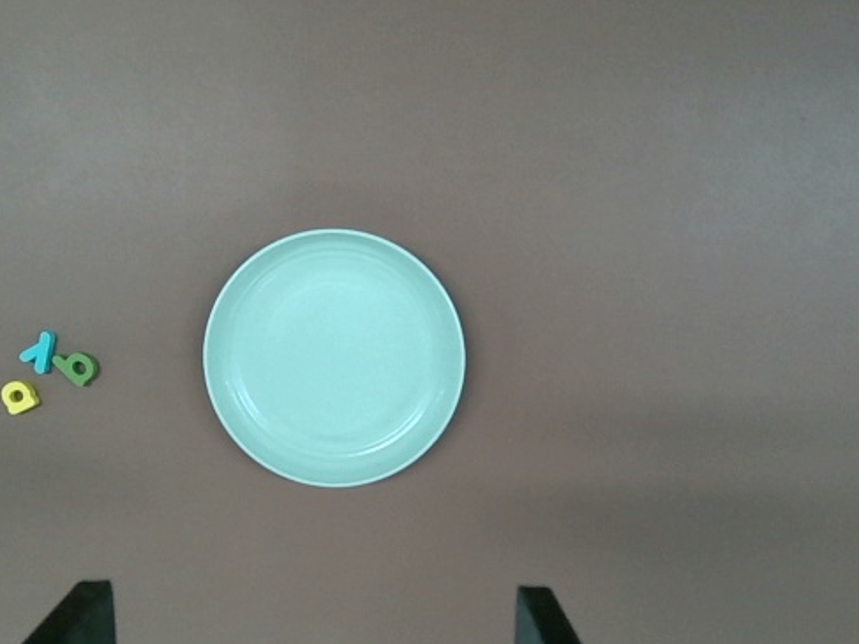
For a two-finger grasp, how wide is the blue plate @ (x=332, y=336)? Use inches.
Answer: The real width of the blue plate @ (x=332, y=336) is roughly 7.8 inches.
